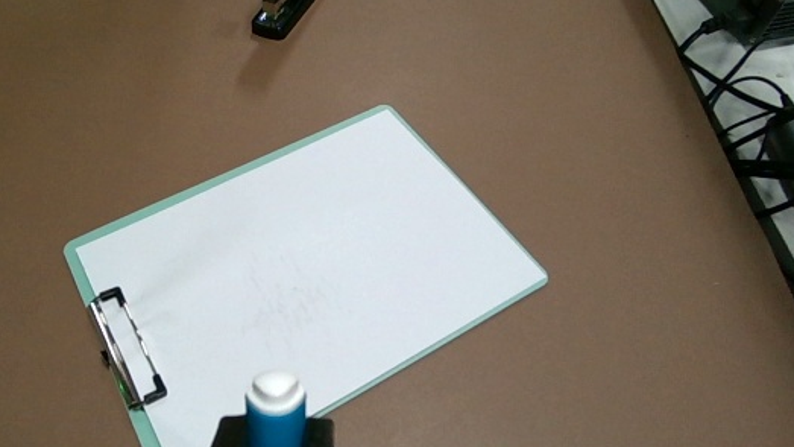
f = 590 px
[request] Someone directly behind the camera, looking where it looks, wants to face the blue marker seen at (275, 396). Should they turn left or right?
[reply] left
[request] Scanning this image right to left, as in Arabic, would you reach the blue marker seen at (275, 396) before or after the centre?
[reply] after
